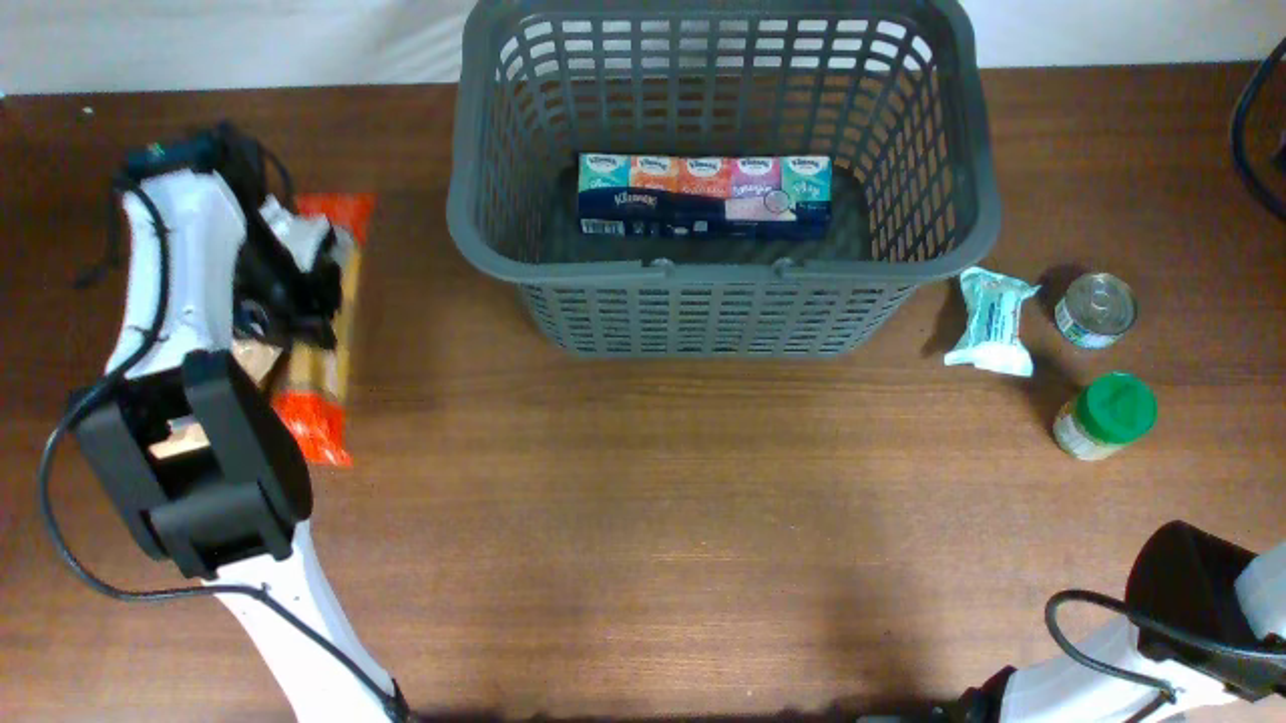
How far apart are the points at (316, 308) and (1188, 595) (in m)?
0.662
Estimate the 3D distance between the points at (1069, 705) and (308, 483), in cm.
51.8
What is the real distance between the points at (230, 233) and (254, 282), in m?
0.120
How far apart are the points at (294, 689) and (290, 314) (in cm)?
31.4
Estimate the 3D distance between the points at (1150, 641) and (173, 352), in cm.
57.1
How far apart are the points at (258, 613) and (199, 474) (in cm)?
10.5
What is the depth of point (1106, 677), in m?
0.563
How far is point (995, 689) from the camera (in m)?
0.714
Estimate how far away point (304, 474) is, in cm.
58.8
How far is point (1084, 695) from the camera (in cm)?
58.7
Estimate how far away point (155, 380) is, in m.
0.517
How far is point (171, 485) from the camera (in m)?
0.539
